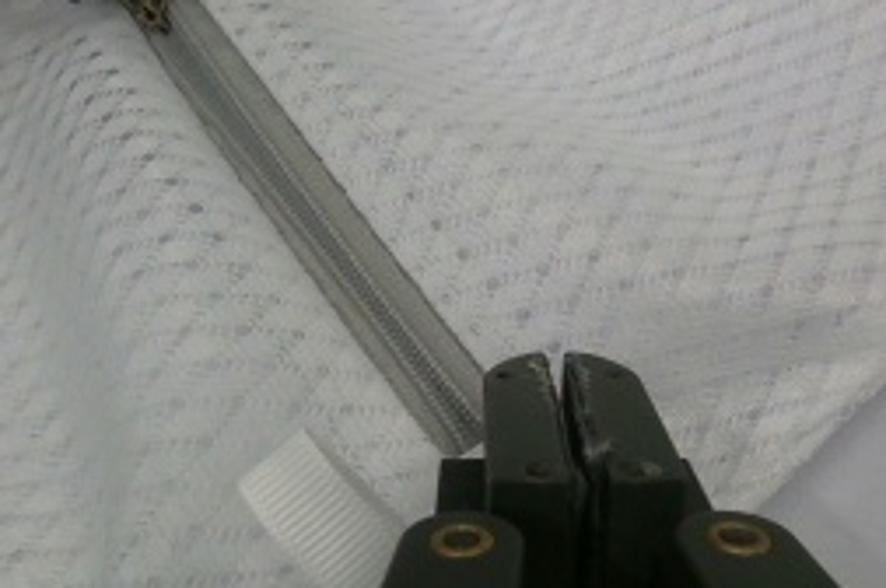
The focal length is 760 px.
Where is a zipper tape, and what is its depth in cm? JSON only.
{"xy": [446, 407], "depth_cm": 10.6}
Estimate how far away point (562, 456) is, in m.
0.08
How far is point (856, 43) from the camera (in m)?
0.14
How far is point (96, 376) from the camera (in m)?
0.12
